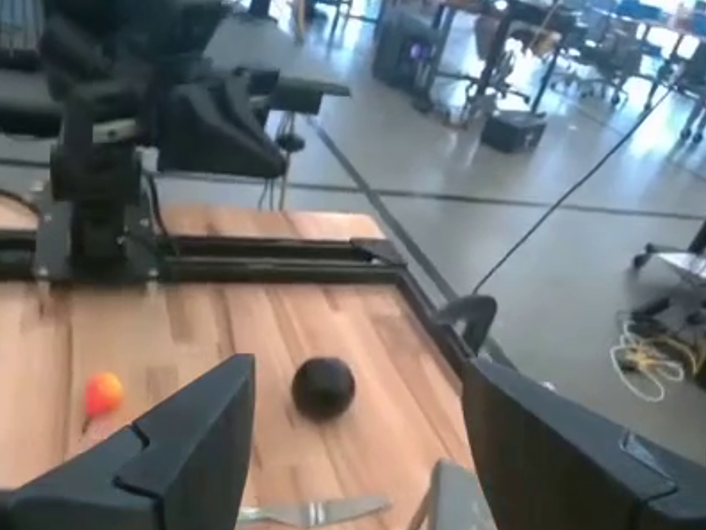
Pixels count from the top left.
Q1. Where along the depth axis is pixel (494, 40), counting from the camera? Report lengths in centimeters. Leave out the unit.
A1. 504.2

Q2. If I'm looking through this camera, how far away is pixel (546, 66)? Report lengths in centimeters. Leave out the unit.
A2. 519.2

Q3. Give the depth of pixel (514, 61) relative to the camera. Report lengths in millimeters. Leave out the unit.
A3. 5183

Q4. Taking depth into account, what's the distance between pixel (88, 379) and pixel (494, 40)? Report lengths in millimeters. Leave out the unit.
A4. 5180

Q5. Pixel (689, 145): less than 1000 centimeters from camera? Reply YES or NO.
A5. YES

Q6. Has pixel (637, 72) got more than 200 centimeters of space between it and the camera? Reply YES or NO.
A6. YES

